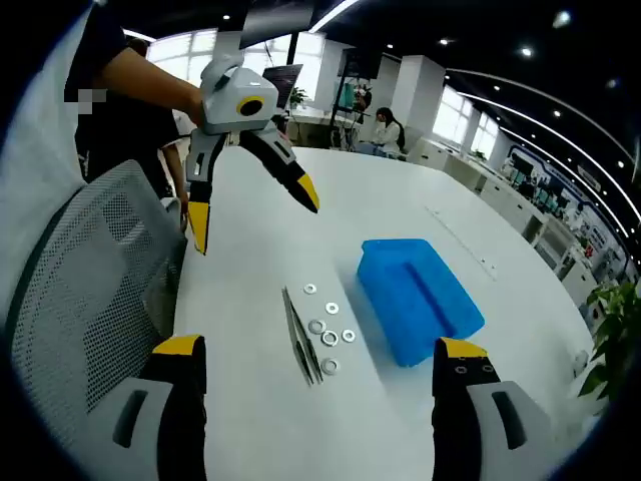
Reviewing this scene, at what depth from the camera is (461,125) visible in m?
4.13

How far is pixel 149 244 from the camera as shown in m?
0.21

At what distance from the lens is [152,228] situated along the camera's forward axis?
0.719ft

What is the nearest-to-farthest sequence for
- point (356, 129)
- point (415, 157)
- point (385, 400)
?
point (385, 400)
point (356, 129)
point (415, 157)

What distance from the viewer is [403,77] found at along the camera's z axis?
3.10 m

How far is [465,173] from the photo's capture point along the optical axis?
8.280 ft

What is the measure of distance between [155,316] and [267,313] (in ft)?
0.47

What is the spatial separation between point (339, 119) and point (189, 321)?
241.4 cm

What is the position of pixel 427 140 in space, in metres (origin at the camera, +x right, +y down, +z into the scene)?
(1.902, -1.895, 3.162)

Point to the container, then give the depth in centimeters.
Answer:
[421, 295], 28.7 centimeters

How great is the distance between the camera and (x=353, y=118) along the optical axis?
6.984 feet

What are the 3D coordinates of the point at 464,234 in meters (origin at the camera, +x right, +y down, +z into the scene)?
(0.384, -0.028, 0.480)

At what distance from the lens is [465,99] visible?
3.67 m

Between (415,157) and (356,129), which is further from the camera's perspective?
(415,157)

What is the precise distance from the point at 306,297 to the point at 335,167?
1.681 feet

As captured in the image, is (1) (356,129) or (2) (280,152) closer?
(2) (280,152)

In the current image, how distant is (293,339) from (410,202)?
492 mm

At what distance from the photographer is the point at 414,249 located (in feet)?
1.04
